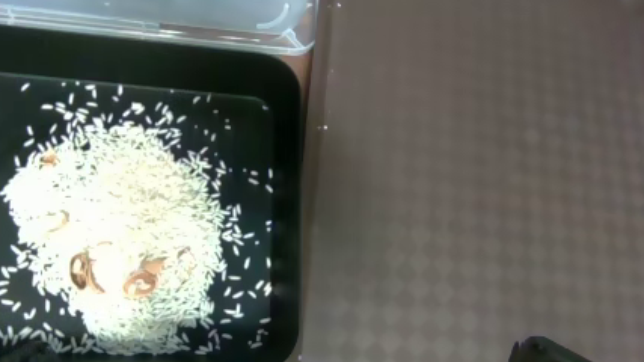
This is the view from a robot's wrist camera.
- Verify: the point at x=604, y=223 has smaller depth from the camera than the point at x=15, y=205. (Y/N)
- N
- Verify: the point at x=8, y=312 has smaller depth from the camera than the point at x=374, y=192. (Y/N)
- Y
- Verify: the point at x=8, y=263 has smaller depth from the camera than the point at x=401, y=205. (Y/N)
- Y
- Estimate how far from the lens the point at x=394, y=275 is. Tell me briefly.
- Around 31.9 centimeters.
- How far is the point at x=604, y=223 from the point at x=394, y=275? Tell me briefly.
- It comes to 17.1 centimeters.
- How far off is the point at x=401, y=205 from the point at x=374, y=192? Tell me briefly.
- Close to 2.1 centimeters.
